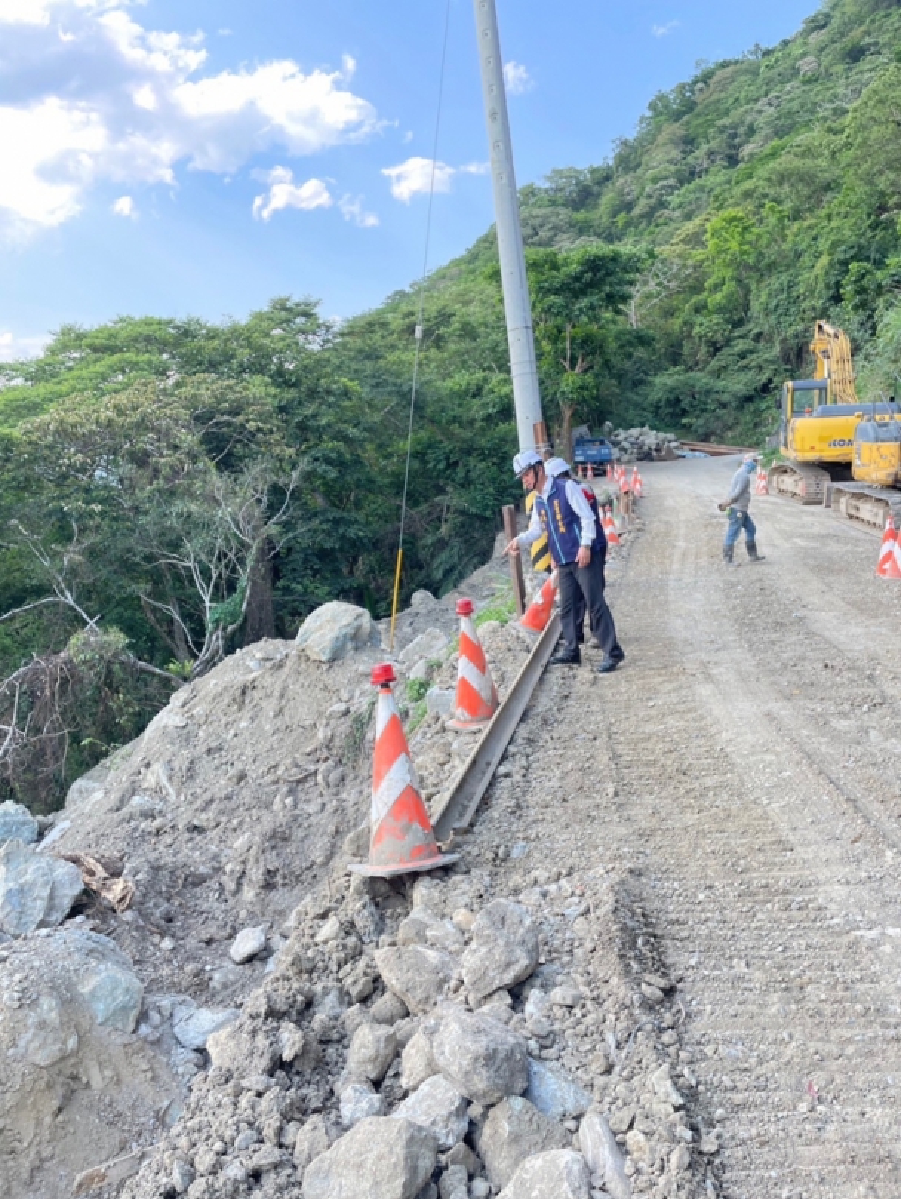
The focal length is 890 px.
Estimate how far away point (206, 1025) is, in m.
4.008
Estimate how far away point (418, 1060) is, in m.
2.908
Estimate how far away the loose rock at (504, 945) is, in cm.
322.7
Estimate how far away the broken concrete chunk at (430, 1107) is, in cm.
266.0
